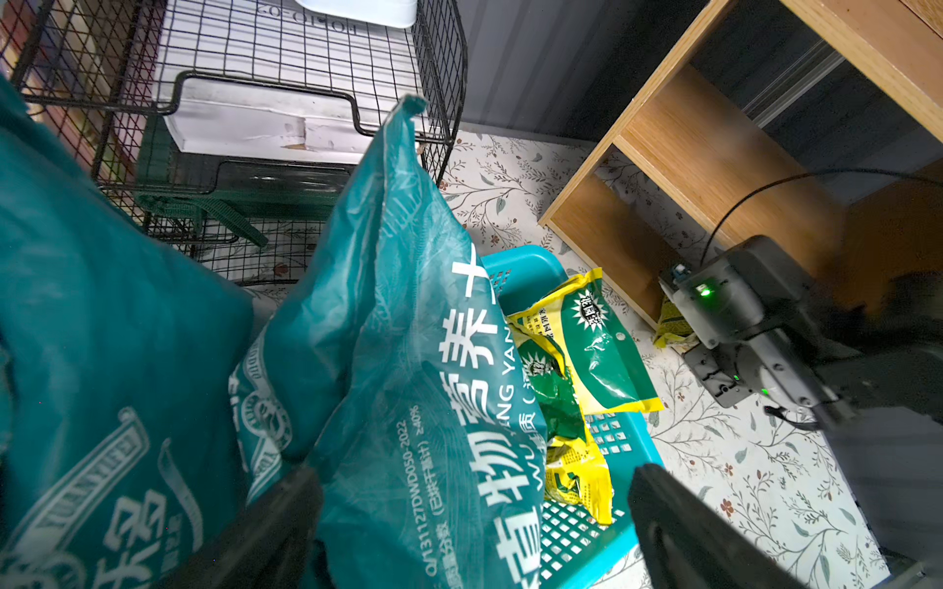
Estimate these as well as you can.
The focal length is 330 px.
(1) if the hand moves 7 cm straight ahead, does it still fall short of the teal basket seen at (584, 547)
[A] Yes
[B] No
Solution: [A] Yes
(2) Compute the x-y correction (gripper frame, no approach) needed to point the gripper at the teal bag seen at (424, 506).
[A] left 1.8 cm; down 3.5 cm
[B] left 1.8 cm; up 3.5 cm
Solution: [A] left 1.8 cm; down 3.5 cm
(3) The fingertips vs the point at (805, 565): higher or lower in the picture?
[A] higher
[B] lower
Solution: [A] higher
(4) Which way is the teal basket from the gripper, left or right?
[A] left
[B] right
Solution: [B] right
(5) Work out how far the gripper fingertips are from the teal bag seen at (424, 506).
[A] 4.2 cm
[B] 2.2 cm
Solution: [A] 4.2 cm
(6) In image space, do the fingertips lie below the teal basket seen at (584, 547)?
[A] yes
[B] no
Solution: [B] no
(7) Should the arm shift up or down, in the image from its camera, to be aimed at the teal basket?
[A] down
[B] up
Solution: [A] down
